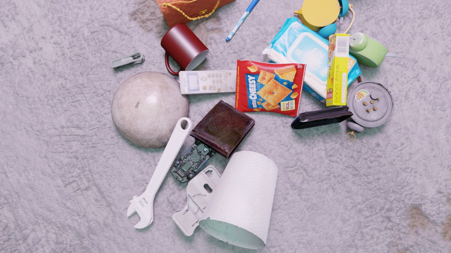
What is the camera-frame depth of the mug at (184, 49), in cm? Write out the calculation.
Edge pixels: (165, 33), (196, 67)
Physical size across the view ≈ 10.4 cm
Apparent size = sqrt((196 - 165)^2 + (67 - 33)^2) = 46 px
Focal length ≈ 320 px
Depth = focal length * physical size / apparent size = 320 * 10.4 / 46 = 72.3 cm
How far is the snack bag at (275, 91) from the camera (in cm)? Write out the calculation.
Edge pixels: (235, 89), (302, 88)
Physical size across the view ≈ 14.7 cm
Apparent size = sqrt((302 - 235)^2 + (89 - 88)^2) = 67 px
Depth = focal length * physical size / apparent size = 320 * 14.7 / 67 = 70.2 cm
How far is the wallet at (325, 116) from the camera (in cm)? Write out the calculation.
Edge pixels: (291, 124), (352, 114)
Physical size across the view ≈ 13.7 cm
Apparent size = sqrt((352 - 291)^2 + (124 - 114)^2) = 62 px
Depth = focal length * physical size / apparent size = 320 * 13.7 / 62 = 70.7 cm
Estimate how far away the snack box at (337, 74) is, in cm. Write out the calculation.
Edge pixels: (339, 33), (336, 106)
Physical size across the view ≈ 15.2 cm
Apparent size = sqrt((339 - 336)^2 + (106 - 33)^2) = 73 px
Depth = focal length * physical size / apparent size = 320 * 15.2 / 73 = 66.6 cm
